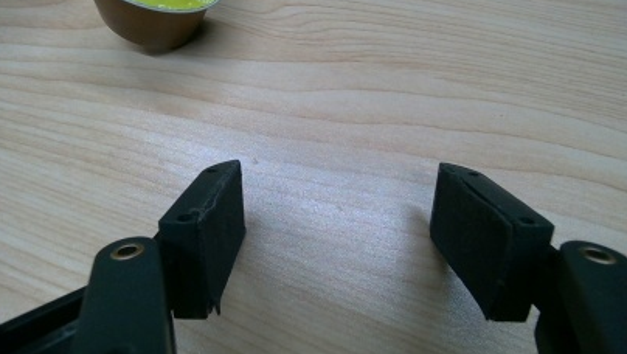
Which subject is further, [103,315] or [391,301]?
[391,301]

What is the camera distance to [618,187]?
0.379ft

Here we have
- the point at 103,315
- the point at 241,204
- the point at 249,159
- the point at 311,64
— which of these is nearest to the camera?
the point at 103,315

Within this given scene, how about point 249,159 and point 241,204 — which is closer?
point 241,204

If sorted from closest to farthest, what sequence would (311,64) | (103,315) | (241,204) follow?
(103,315)
(241,204)
(311,64)

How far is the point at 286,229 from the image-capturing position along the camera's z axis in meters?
0.107

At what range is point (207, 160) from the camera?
4.67 inches

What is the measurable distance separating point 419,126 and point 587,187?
0.195ft

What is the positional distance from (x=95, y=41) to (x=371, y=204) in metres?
0.140

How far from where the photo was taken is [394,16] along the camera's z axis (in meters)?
0.158

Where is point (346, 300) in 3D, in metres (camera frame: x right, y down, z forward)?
(0.010, 0.035, 0.097)

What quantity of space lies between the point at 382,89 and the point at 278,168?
0.178 feet

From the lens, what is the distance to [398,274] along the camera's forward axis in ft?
0.330

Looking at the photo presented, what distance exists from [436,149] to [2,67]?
179 millimetres

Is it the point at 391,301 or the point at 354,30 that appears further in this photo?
the point at 354,30

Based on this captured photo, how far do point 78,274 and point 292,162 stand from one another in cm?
7.4

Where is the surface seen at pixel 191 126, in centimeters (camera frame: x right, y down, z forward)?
(-4.6, -1.9, 12.6)

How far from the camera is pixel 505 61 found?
0.473 feet

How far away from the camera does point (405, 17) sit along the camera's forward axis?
0.515 feet

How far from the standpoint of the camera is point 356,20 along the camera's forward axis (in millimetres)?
156

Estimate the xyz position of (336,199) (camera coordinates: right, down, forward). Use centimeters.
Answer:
(0.7, 0.7, 11.2)

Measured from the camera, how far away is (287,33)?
0.151 m
